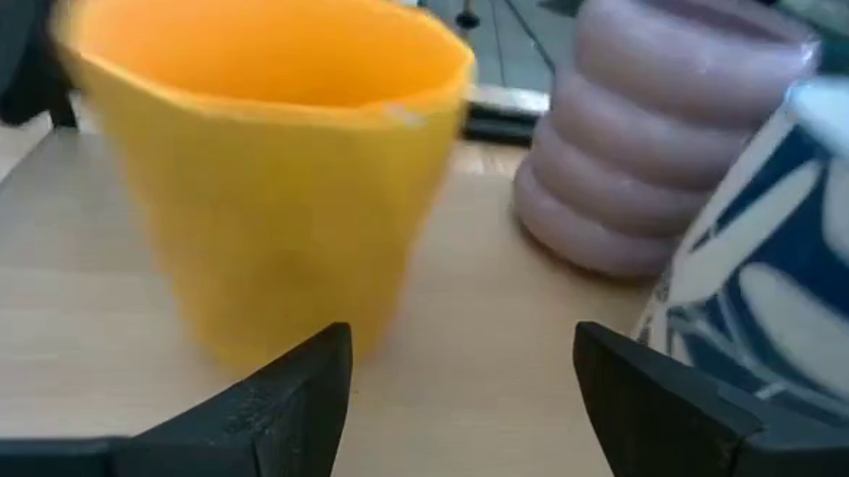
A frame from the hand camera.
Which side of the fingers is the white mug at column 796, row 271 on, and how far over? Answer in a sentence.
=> Relative to the jaws, the side-to-side position of the white mug at column 796, row 271 is 6.6 centimetres to the right.
